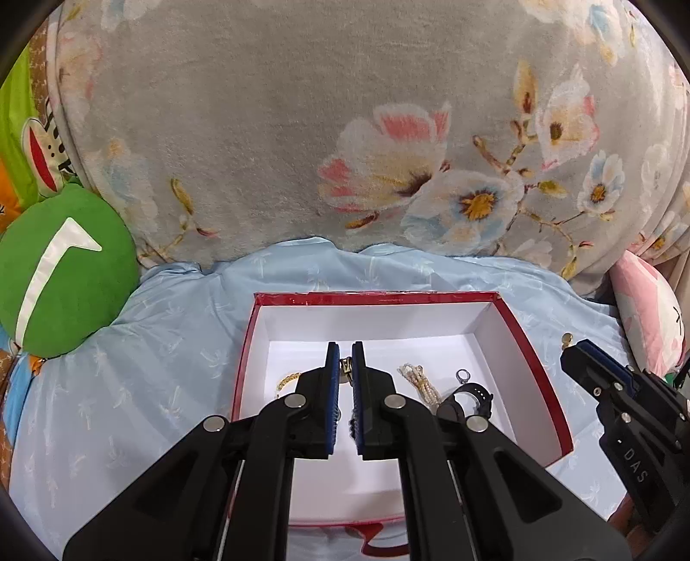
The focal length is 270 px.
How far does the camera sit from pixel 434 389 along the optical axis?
0.306 m

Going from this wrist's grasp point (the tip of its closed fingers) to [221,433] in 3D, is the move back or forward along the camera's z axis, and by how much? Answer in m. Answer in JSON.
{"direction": "back", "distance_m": 0.073}

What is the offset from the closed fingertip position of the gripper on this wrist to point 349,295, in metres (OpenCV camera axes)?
(0.006, -0.017, 0.182)

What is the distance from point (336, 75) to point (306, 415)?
319mm

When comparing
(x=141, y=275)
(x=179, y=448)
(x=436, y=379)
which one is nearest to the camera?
(x=179, y=448)

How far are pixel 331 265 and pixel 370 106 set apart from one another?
0.762 feet

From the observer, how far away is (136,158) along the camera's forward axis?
279mm

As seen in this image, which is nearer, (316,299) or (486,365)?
(316,299)

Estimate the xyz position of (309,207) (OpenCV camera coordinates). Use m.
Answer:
(-0.054, -0.111, 0.393)

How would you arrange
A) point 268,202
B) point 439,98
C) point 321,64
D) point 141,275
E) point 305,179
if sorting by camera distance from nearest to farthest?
point 321,64, point 439,98, point 305,179, point 268,202, point 141,275

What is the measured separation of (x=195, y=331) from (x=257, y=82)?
0.346 meters

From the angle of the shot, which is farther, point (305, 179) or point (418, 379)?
point (305, 179)

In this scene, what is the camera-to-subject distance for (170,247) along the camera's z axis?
0.419 meters

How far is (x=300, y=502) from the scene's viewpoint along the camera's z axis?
19.7 centimetres

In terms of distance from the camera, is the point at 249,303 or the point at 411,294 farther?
the point at 249,303

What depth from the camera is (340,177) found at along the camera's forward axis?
0.350 m

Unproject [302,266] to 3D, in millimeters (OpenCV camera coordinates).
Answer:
(-65, -21, 403)

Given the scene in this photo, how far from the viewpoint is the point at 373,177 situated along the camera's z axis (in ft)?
1.151

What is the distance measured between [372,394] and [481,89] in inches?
14.33

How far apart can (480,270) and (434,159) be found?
21.8 cm

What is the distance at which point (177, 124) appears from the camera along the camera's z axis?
10.09 inches

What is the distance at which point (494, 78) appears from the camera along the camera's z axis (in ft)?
0.743

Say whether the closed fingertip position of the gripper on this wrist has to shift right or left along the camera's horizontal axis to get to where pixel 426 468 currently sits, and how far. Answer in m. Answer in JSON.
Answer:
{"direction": "right", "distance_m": 0.019}

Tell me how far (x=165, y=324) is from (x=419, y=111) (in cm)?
47.1

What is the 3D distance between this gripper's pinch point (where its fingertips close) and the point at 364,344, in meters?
0.242

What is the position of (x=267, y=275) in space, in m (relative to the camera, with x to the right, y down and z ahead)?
(-0.121, -0.007, 0.404)

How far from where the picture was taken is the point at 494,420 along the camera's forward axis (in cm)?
27.2
